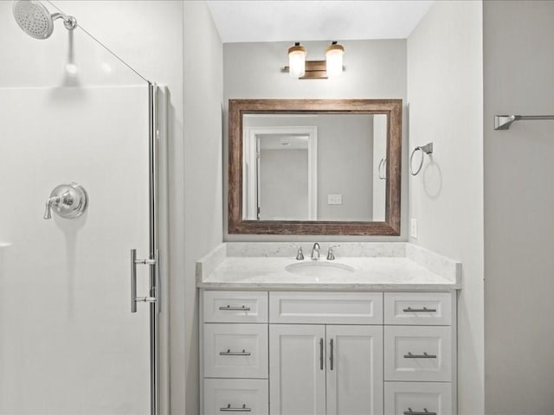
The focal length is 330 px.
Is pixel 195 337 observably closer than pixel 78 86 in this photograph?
No

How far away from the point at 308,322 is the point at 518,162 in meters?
1.14

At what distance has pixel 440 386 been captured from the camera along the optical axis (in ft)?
5.18

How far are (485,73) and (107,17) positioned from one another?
1.59 meters

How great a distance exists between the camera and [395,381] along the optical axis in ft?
5.22

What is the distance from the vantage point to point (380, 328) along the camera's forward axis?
159 centimetres

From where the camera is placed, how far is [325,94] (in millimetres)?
2201

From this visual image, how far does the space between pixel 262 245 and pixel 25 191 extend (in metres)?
1.41

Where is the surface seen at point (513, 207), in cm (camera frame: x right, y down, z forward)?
(97, 0, 137)

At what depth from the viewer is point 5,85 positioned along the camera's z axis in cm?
95

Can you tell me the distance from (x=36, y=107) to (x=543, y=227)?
192 cm

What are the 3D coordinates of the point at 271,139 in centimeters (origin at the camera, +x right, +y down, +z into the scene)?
(-4, -45, 223)

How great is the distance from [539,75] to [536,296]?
0.90 meters

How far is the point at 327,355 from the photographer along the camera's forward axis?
1595 mm

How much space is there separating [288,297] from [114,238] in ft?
2.69

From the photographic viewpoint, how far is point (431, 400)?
1589 mm

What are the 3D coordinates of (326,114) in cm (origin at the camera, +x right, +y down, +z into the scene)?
(33, -62, 222)

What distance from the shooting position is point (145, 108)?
1.34 meters

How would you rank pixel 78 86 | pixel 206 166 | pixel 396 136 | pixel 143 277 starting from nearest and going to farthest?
pixel 78 86 < pixel 143 277 < pixel 206 166 < pixel 396 136

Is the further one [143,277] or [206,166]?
[206,166]

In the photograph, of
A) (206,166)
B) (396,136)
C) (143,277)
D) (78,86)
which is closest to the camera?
(78,86)

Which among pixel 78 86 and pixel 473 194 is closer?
pixel 78 86

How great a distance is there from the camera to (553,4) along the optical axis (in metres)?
1.34
